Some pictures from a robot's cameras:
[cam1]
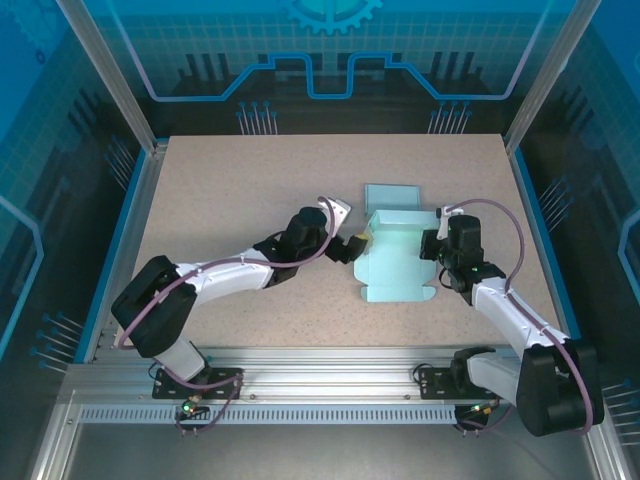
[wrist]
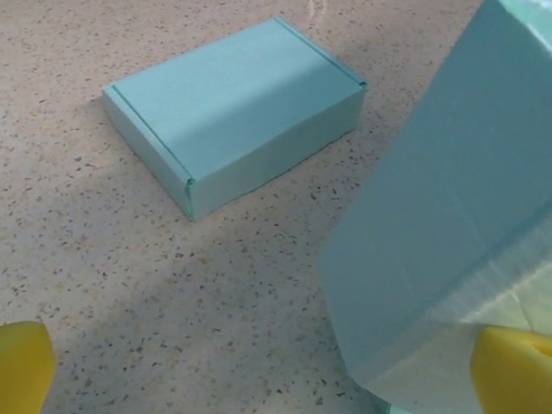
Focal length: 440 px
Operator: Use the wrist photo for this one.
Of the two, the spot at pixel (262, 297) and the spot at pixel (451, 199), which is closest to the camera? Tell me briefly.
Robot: Pretty sure it's the spot at pixel (451, 199).
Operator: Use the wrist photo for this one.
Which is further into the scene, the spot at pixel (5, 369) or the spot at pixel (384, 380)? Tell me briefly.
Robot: The spot at pixel (384, 380) sits farther back.
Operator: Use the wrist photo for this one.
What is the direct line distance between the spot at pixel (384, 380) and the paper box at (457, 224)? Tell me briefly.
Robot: Somewhere around 0.05 meters.
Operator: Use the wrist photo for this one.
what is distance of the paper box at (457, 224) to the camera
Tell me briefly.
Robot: Roughly 0.09 meters from the viewpoint.
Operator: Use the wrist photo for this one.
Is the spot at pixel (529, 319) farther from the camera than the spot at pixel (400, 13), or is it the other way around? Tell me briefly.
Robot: The spot at pixel (400, 13) is further.
